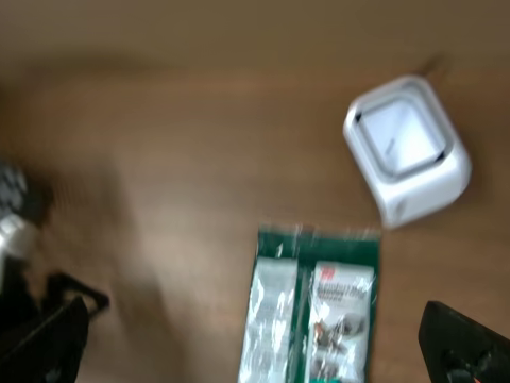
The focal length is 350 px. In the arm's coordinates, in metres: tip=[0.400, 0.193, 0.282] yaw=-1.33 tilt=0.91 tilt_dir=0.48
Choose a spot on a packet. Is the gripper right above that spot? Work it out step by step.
Packet: pixel (310, 320)
Spot straight below the gripper: (335, 345)
Error right in the picture: about -0.024 m
Error up in the picture: about 0.024 m
Picture right, in the arm's axes = (cos(yaw), sin(yaw)) = (cos(-1.33), sin(-1.33)) = (0.238, -0.971)
Picture up, in the arm's axes = (-sin(yaw), cos(yaw)) = (0.971, 0.238)
Move = error right * picture right + error up * picture up = -0.024 * (0.238, -0.971) + 0.024 * (0.971, 0.238) = (0.018, 0.029) m
Target = tip + move = (0.400, 0.193) + (0.018, 0.029) = (0.418, 0.222) m
Distance to move = sqrt(0.018^2 + 0.029^2) = 0.034 m
Lined up (within 0.02 m)? 0.034 >= 0.02, so no
